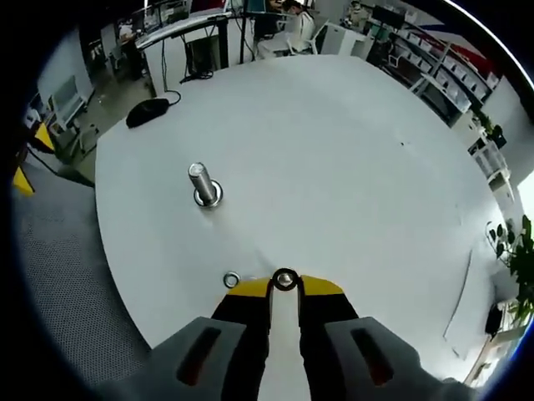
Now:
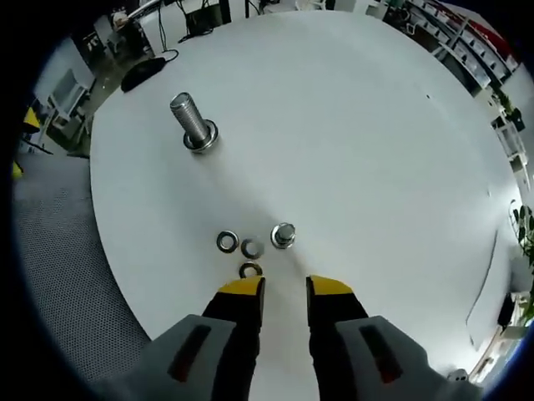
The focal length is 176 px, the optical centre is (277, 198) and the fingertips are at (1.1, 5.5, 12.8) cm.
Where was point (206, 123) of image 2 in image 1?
[213, 184]
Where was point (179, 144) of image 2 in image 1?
[187, 196]
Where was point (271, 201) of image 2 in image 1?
[267, 250]
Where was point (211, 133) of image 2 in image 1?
[217, 193]
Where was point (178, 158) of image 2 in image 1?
[184, 209]
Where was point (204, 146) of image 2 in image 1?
[212, 205]
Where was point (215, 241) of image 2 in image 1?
[222, 280]
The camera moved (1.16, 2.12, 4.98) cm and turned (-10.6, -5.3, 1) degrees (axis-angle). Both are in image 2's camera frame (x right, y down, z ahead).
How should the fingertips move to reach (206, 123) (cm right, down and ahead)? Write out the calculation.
Match in image 1: (213, 184)
Lens distortion: too large to triangulate
Depth by eye ≈ 15.9 cm
Right of the camera ≈ -7.3 cm
Down from the camera ≈ -7.8 cm
From the fingertips = (right, down, depth) − fingertips = (-7.3, -7.8, 15.9) − (1.1, 5.5, 12.8) = (-8.4, -13.3, 3.1) cm
Would closing now pinch that exact spot? no
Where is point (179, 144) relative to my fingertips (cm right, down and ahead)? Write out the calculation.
Match in image 1: (187, 196)
Lens distortion: too large to triangulate
Depth by eye ≈ 17.3 cm
Right of the camera ≈ -11.3 cm
Down from the camera ≈ -6.3 cm
From the fingertips = (right, down, depth) − fingertips = (-11.3, -6.3, 17.3) − (1.1, 5.5, 12.8) = (-12.4, -11.8, 4.5) cm
Would closing now pinch that exact spot? no
